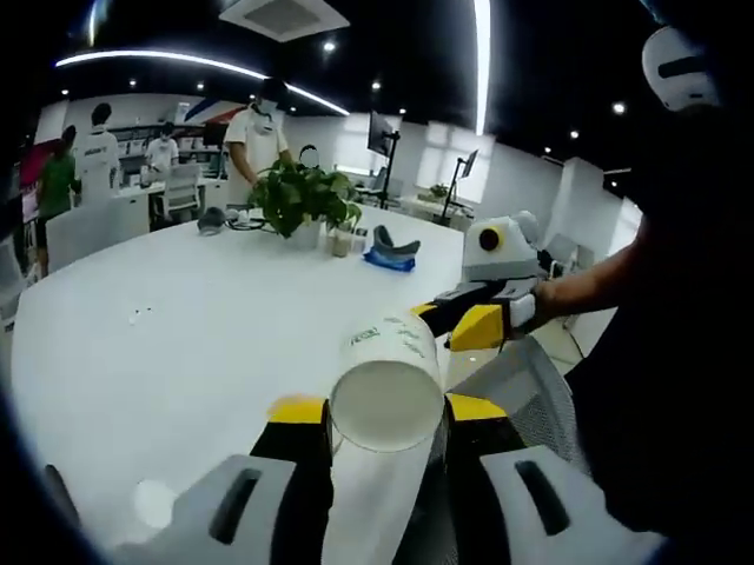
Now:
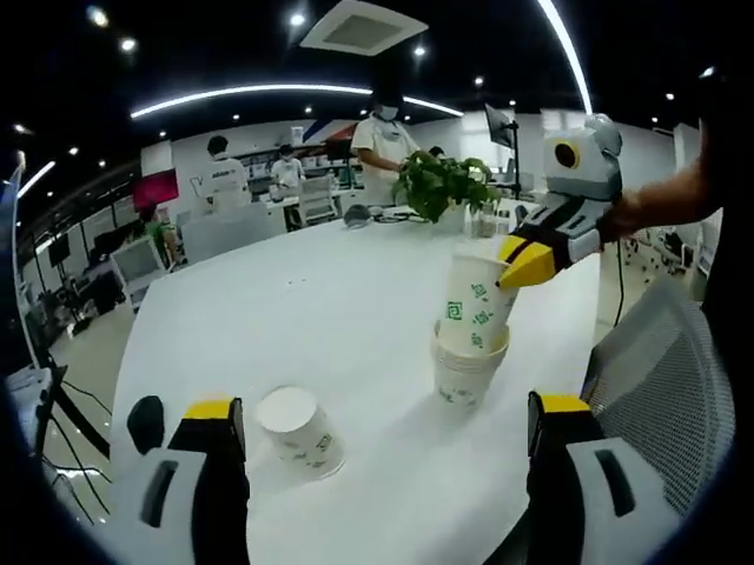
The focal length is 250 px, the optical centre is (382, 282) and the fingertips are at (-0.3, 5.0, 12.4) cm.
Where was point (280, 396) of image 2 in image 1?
[144, 487]
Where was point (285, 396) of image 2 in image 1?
[148, 488]
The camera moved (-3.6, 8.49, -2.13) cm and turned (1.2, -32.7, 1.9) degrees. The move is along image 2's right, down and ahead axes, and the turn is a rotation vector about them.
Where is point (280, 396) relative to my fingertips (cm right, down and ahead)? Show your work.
Same point in image 1: (144, 487)
Lens distortion: too large to triangulate
Depth ~ 18.4 cm
Right of the camera ~ -8.7 cm
Down from the camera ~ 9.7 cm
From the fingertips = (right, down, depth) - fingertips = (-8.7, 9.7, 18.4) - (-0.3, 5.0, 12.4) = (-8.4, 4.7, 6.0) cm
Between the fingers? no
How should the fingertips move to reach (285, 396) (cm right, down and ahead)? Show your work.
Same point in image 1: (148, 488)
Lens distortion: too large to triangulate
Depth ~ 18.3 cm
Right of the camera ~ -8.2 cm
Down from the camera ~ 9.7 cm
From the fingertips = (right, down, depth) - fingertips = (-8.2, 9.7, 18.3) - (-0.3, 5.0, 12.4) = (-7.9, 4.7, 5.9) cm
Between the fingers? no
